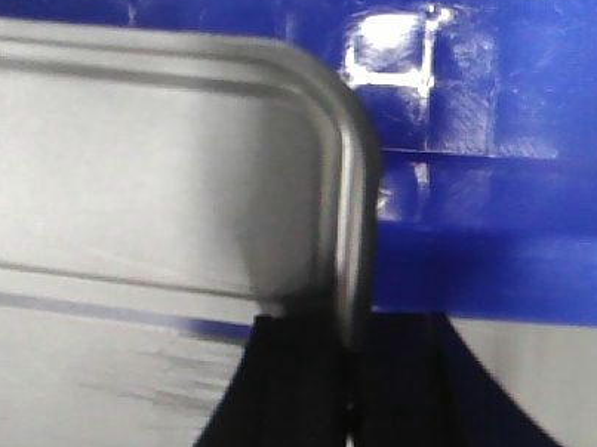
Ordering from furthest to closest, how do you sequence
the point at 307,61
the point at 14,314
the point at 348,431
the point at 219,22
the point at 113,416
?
the point at 219,22 > the point at 113,416 > the point at 14,314 > the point at 307,61 > the point at 348,431

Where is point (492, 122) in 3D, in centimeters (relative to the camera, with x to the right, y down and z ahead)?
(7.4, -3.9, 27.3)

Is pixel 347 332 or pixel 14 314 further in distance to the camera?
pixel 14 314

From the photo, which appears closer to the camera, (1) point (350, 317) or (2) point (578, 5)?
(1) point (350, 317)

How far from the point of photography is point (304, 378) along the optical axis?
9.5 centimetres

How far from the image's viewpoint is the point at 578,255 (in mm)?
129

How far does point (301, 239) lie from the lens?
12.1 cm

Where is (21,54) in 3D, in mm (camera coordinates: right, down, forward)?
(-47, -29, 126)

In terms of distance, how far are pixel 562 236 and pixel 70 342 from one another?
4.67 inches

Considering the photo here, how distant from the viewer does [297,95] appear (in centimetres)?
11.7

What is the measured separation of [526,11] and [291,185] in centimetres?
18.9

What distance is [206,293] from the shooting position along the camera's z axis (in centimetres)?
13.0

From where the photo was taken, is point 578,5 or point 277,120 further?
point 578,5

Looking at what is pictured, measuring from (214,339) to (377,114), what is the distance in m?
0.115

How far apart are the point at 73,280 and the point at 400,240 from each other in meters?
0.059

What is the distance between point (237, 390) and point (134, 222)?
0.047 metres

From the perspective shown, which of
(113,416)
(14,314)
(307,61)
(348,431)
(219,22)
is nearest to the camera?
(348,431)

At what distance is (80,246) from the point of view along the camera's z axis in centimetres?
13.3

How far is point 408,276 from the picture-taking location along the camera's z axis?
0.132 meters

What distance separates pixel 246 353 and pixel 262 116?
0.040 meters

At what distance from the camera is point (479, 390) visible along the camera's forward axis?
8.8cm

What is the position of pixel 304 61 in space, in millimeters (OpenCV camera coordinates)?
(1, -25, 112)

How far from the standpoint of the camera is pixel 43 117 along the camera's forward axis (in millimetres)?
129
